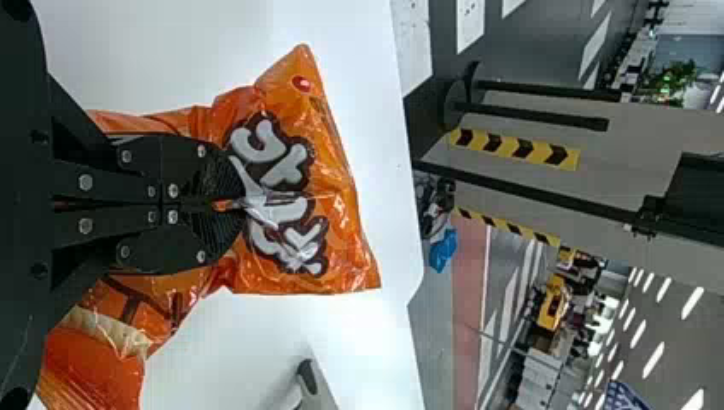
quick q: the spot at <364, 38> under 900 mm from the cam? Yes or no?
Yes
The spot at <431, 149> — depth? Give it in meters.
Depth: 2.352 m.
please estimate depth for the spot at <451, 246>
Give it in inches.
Estimated at 115.0 in.
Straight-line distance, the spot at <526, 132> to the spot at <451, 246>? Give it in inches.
It comes to 40.9 in.
